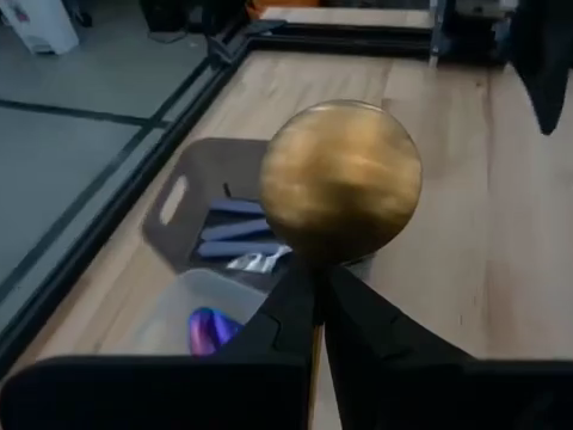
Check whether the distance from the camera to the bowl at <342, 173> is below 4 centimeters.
No.
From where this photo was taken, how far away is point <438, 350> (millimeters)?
60 millimeters.
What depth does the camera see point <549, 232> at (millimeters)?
375 millimeters.
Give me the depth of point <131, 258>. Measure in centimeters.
40.6 centimeters.
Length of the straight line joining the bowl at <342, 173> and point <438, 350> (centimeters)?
4.8 centimeters.
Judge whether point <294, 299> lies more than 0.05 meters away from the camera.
Yes.
